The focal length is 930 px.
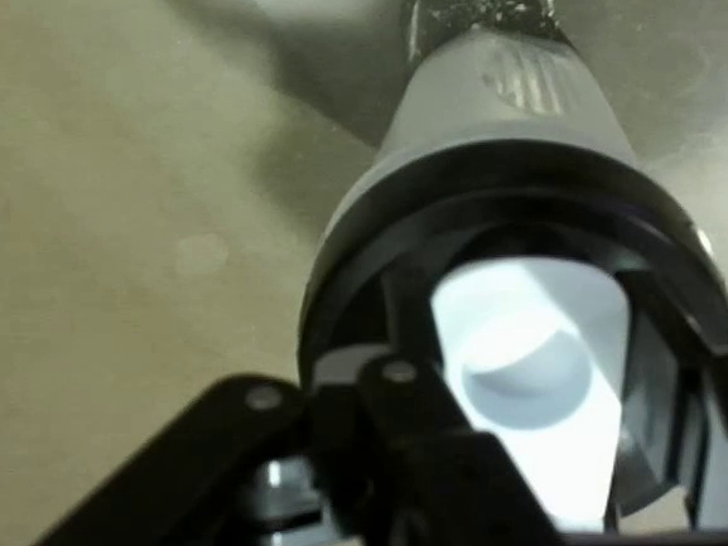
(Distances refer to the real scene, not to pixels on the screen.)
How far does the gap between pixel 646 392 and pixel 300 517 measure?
0.223ft

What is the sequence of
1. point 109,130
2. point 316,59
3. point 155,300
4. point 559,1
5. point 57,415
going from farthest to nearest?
point 57,415, point 155,300, point 109,130, point 316,59, point 559,1

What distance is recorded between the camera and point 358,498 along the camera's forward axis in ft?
0.40

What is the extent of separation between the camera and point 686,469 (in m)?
0.14

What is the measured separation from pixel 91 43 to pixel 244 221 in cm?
8.6

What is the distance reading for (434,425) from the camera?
0.11 m

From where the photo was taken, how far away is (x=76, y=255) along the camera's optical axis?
0.38 m

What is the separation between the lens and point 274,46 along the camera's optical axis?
32.0 cm

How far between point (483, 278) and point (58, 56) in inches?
9.03

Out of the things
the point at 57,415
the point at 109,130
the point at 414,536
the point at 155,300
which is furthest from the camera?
the point at 57,415

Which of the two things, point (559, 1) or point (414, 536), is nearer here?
point (414, 536)

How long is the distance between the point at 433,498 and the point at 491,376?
81 millimetres

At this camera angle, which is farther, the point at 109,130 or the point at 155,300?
the point at 155,300

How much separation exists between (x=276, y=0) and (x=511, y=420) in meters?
0.19

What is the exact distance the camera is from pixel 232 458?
4.24 inches

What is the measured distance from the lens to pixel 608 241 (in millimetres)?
171

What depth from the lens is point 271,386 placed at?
123 mm

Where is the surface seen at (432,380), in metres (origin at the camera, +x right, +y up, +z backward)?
(0.009, -0.015, -0.127)

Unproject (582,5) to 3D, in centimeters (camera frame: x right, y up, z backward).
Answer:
(7.1, 8.7, -30.0)

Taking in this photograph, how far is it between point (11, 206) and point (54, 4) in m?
0.09

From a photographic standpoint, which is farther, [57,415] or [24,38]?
[57,415]

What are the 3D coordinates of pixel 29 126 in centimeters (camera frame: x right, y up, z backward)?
(-12.6, 5.5, -34.8)

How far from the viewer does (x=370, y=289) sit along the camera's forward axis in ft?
0.59
